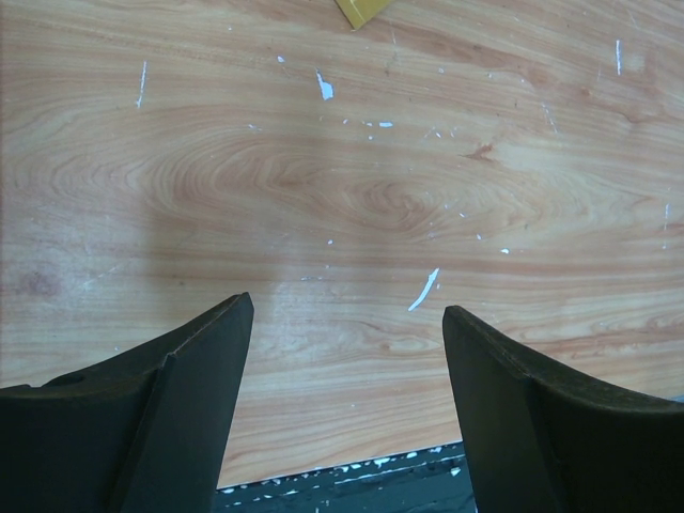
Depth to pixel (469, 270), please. About 28.6cm.
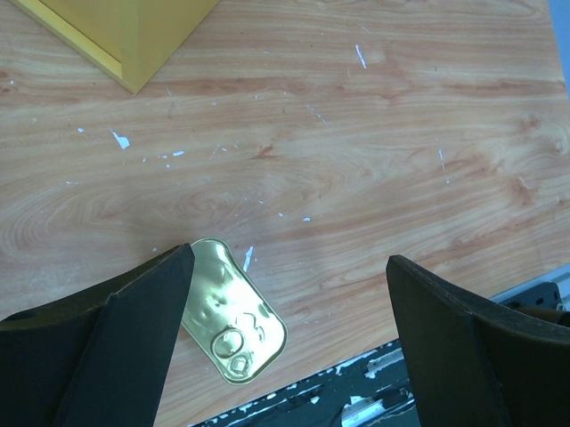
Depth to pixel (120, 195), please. About 26.0cm.
